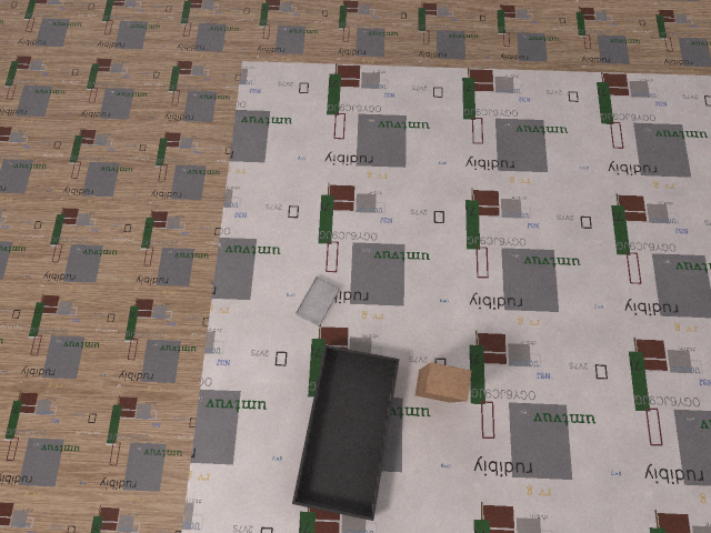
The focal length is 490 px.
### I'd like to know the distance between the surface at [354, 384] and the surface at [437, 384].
0.19 meters

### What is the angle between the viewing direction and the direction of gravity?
17 deg

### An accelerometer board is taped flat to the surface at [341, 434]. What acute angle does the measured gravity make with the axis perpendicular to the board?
0 deg

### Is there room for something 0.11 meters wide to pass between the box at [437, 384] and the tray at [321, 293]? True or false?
True

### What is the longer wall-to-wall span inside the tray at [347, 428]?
0.26 meters

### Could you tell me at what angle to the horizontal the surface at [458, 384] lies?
0 deg

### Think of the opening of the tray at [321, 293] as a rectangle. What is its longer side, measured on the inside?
0.08 meters

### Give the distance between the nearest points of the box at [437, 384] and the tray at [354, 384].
0.04 meters

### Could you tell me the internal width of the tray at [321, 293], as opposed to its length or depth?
0.05 meters

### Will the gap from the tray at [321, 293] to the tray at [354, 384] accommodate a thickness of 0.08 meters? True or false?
False

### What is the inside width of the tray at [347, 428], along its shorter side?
0.13 meters

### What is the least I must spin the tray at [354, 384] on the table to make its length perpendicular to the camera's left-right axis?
11 deg

